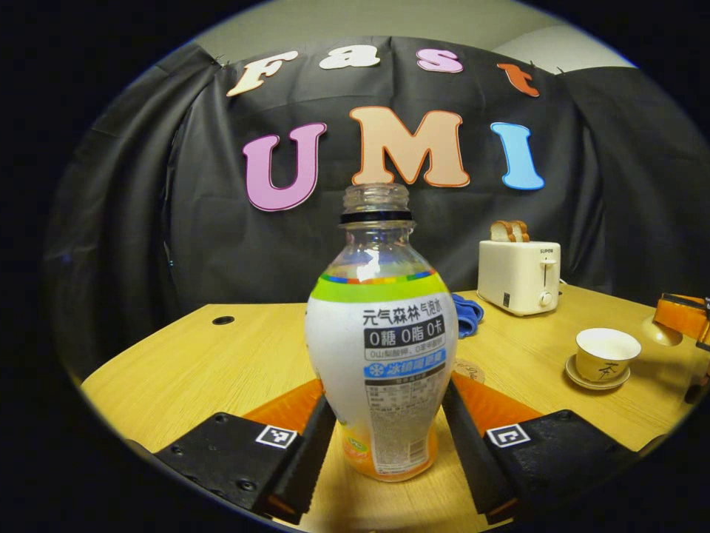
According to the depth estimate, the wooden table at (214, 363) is 12.3in from the camera.
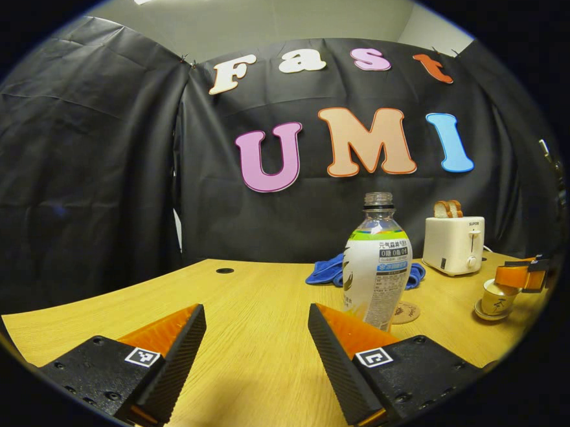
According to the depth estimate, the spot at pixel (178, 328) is 3.6in from the camera.
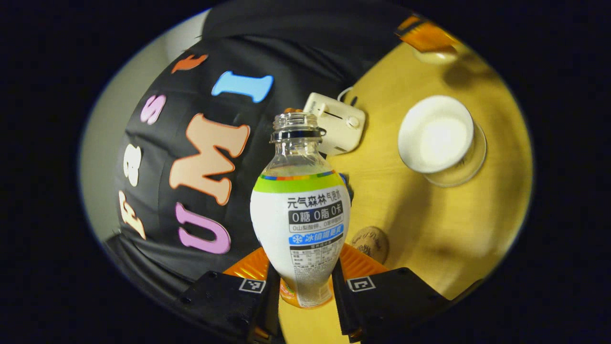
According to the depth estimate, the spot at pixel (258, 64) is 21.9in from the camera.
